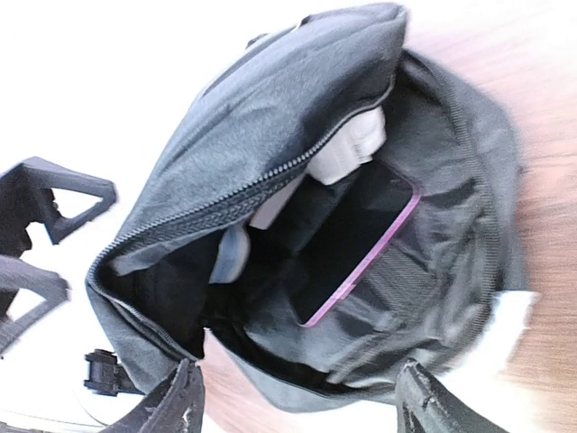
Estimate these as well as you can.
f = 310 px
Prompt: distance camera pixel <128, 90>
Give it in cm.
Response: 72.8 centimeters

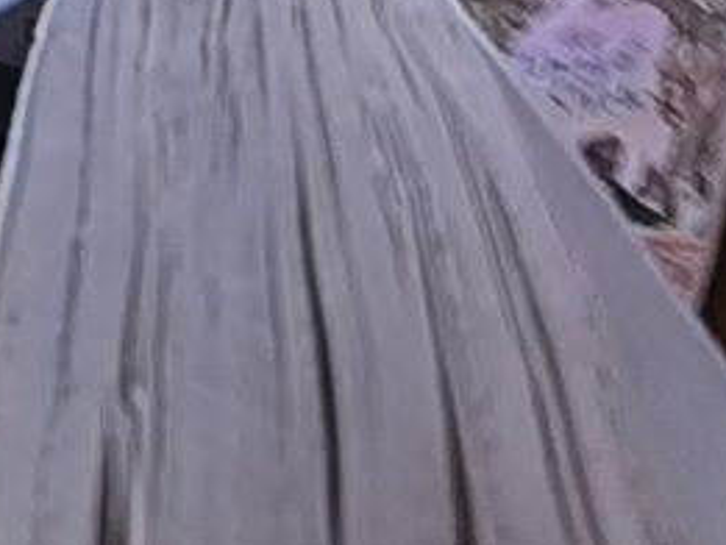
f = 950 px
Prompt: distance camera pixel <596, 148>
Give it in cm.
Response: 32.9 centimeters

